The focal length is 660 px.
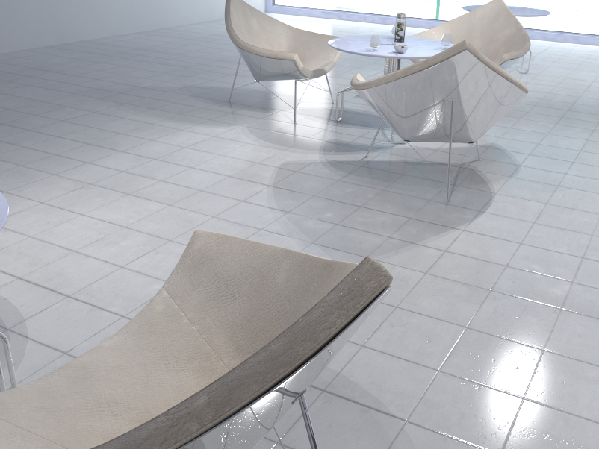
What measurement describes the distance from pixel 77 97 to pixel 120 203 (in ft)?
7.17

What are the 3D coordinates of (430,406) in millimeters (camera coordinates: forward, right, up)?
(1795, 360, -501)

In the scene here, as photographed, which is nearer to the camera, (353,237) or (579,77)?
(353,237)

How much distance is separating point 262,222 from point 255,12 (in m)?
2.41

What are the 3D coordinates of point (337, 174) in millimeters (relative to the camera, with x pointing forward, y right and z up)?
(3512, 200, 263)

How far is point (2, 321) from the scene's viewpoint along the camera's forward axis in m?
2.15

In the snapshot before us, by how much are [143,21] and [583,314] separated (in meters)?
6.95

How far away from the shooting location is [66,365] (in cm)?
144

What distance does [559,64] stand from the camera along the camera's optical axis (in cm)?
675

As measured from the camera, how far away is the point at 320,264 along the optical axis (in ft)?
4.86

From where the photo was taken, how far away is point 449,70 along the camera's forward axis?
117 inches

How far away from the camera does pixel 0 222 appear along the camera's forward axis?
1.56 metres

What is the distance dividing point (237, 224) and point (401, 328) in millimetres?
1010

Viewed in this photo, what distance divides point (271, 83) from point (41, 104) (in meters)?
1.80

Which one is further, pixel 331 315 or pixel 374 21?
pixel 374 21

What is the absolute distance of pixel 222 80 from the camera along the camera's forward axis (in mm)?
5608

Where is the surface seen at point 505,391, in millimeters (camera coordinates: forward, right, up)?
(1862, 587, -476)

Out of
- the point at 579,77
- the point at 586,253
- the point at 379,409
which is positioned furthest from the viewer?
the point at 579,77

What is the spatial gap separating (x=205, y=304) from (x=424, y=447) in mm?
659

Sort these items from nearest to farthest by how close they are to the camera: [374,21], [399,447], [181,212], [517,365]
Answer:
[399,447]
[517,365]
[181,212]
[374,21]

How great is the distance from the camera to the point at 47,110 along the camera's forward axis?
4578mm

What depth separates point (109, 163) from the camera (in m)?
3.59

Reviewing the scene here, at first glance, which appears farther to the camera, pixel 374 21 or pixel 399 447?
pixel 374 21
